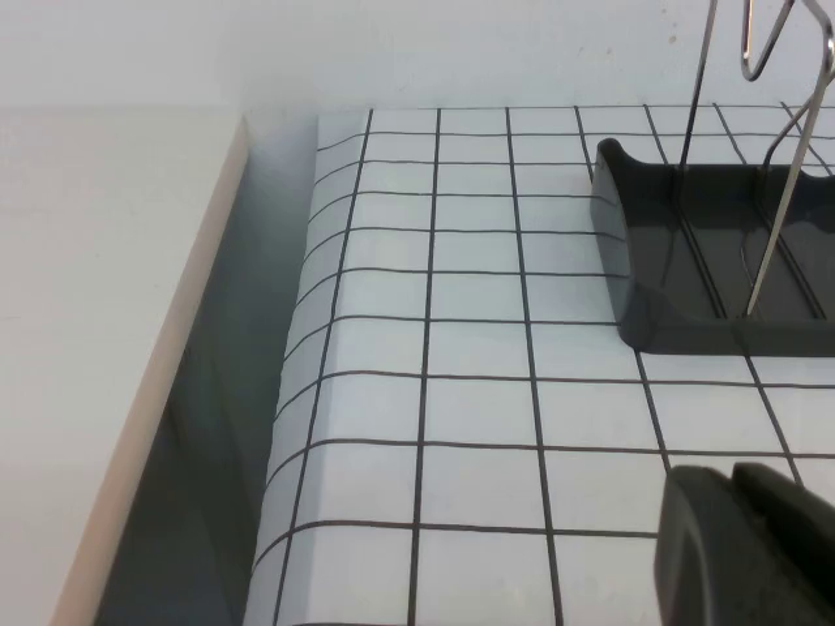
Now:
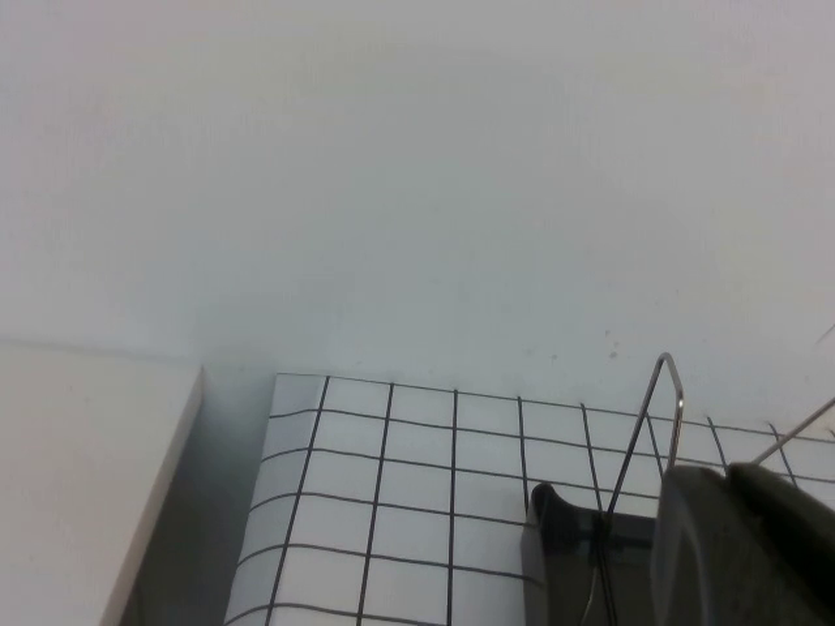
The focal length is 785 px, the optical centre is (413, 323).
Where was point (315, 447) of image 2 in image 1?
[366, 160]
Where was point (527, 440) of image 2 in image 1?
[588, 135]
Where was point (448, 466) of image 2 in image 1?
[506, 162]
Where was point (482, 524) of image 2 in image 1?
[547, 200]
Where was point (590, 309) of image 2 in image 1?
out of view
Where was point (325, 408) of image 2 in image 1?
[372, 132]
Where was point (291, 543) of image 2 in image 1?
[353, 228]
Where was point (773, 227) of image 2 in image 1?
out of view
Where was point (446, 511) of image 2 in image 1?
[509, 194]
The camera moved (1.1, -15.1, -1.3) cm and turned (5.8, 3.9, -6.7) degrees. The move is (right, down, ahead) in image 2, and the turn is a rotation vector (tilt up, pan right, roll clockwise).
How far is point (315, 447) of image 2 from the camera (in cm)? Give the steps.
In image 1: (366, 160)
Lens distortion: small
With the camera's turn undone = (366, 160) rotated by (-5.8, -3.9, 6.7) degrees = (328, 233)
Shift in y = 233 − 447 = -214 px
Pixels from centre = 233 − 323 = -90 px
Depth = (focal length × move down − pixels from centre × move ahead) ÷ shift = (785 × (-15.1) − (-90) × (-1.3)) ÷ (-214) = (-11853.5 − 117) ÷ (-214) = -11970.5 ÷ (-214) = 55.9 cm
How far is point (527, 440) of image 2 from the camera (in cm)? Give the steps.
In image 1: (588, 135)
Lens distortion: small
With the camera's turn undone = (588, 135) rotated by (-5.8, -3.9, 6.7) degrees = (546, 237)
Shift in y = 237 − 440 = -203 px
Pixels from centre = 237 − 323 = -86 px
Depth = (focal length × move down − pixels from centre × move ahead) ÷ shift = (785 × (-15.1) − (-86) × (-1.3)) ÷ (-203) = (-11853.5 − 111.8) ÷ (-203) = -11965.3 ÷ (-203) = 58.9 cm
